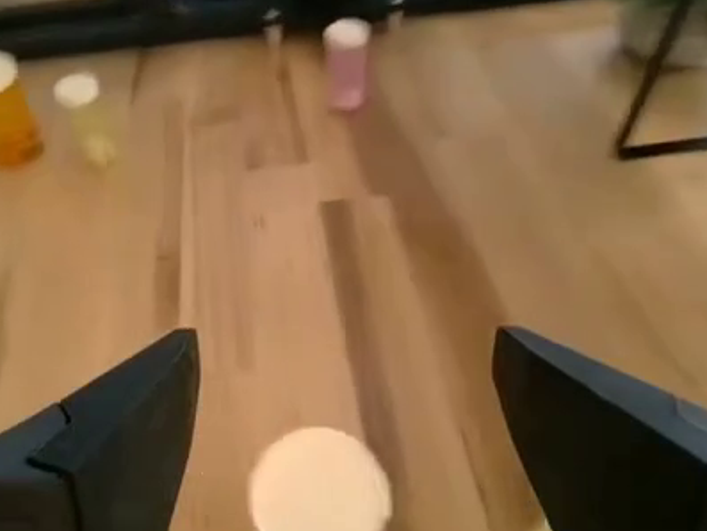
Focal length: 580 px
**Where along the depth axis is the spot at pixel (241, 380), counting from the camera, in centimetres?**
Around 28.6 centimetres.

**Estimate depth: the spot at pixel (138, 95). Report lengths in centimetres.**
It's about 44.3 centimetres away.

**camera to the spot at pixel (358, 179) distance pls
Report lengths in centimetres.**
Close to 38.2 centimetres.

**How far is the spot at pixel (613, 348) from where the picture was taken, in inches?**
Looks like 12.0 inches.

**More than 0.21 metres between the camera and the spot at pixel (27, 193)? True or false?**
true

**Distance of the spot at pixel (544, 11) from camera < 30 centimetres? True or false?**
false

